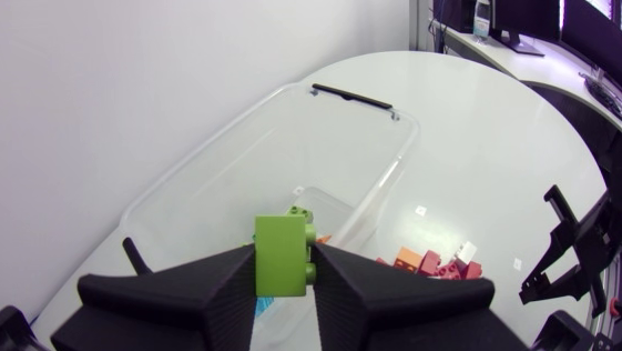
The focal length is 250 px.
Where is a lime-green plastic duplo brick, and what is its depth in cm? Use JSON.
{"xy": [278, 247], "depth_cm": 9.6}
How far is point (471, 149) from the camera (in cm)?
40.6
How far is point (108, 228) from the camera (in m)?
0.455
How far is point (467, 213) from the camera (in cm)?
32.5
